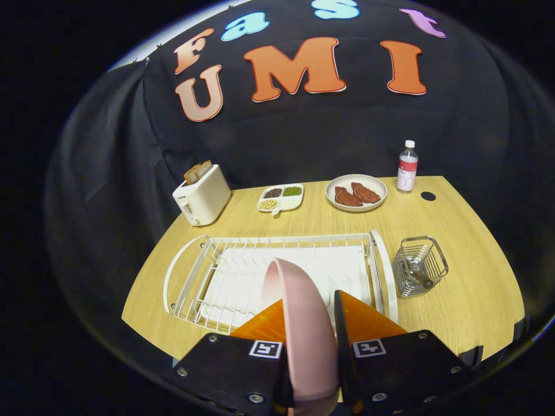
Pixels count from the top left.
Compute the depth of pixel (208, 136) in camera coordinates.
The depth is 74.7 centimeters.
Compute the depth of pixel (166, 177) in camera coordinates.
The depth is 87.3 centimeters.
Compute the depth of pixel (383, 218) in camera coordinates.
The depth is 44.1 centimeters.
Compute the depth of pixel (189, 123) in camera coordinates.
The depth is 72.1 centimeters.
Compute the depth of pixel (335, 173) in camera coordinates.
The depth is 71.5 centimeters.
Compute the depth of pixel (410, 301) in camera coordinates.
The depth is 23.9 centimeters.
